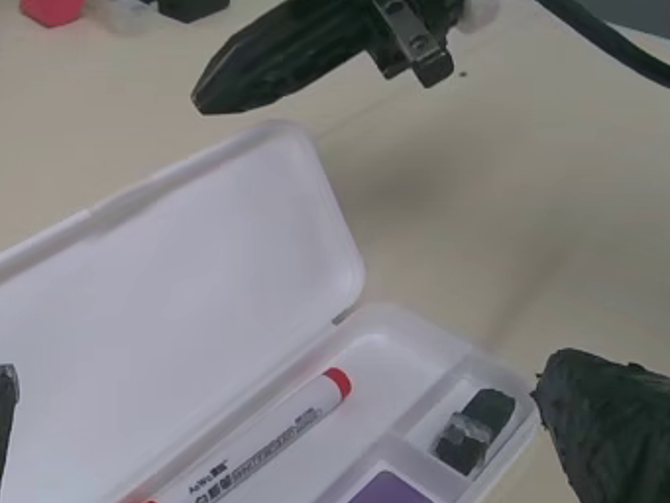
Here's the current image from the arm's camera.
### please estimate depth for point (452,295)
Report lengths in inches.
15.1 in.

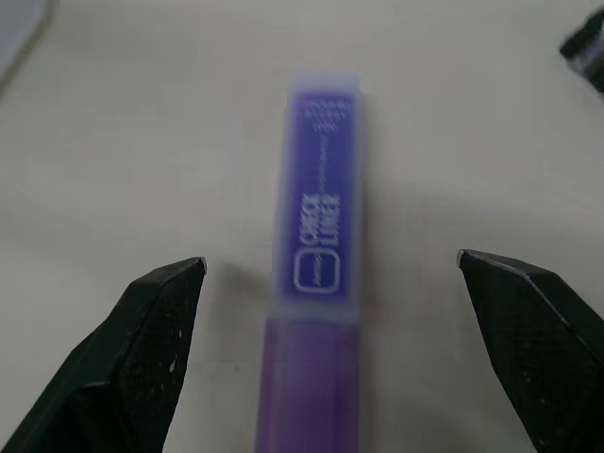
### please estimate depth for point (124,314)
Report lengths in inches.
2.6 in.

